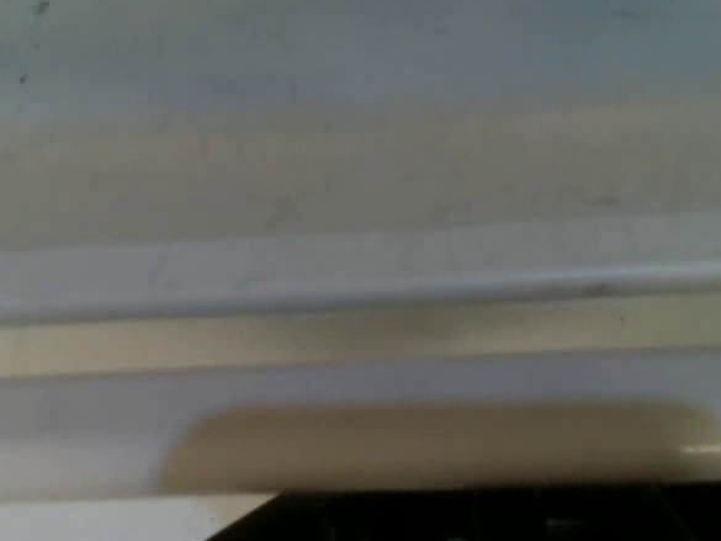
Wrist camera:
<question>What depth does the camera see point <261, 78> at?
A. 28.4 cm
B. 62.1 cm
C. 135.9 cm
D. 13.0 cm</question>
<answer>A</answer>
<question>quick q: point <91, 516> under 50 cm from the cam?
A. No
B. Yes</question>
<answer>B</answer>
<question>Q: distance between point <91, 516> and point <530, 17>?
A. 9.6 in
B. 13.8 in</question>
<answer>A</answer>
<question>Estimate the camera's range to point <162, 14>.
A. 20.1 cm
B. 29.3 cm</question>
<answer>B</answer>
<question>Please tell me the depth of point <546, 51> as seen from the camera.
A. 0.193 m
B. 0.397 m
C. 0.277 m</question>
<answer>C</answer>
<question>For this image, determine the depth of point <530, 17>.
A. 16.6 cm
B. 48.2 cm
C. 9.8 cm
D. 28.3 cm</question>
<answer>D</answer>
